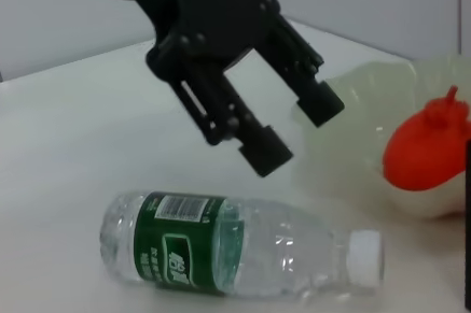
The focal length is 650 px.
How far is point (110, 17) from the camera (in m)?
0.940
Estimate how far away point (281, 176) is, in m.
0.552
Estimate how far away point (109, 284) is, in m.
0.455
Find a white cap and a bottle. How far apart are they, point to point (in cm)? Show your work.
White cap: pixel (363, 260), depth ≈ 38.1 cm
Bottle: pixel (220, 245), depth ≈ 40.1 cm
Difference in the image plane ≈ 8.2 cm
Depth difference = 40.1 - 38.1 = 2.0 cm
Distance = √(difference in the image plane² + depth difference²) = √(8.2² + 2.0²) = 8.4 cm
